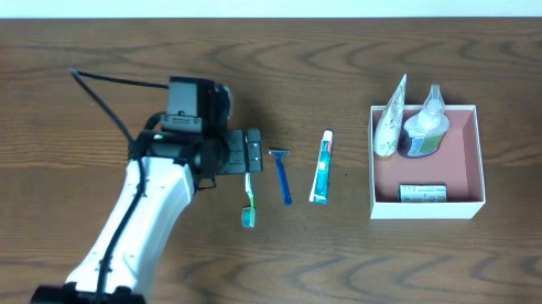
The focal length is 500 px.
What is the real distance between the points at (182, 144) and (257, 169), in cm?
20.4
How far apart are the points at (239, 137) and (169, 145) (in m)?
0.184
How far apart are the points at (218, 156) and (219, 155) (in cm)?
0.4
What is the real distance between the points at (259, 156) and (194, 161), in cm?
19.2
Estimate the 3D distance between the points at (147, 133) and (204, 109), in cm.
8.9
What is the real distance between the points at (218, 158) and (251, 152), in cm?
7.3
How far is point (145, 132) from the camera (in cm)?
59.4
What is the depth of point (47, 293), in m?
0.423
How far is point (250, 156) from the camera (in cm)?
77.1
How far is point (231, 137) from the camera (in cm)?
75.0
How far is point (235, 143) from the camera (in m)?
0.751
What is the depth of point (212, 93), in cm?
65.9
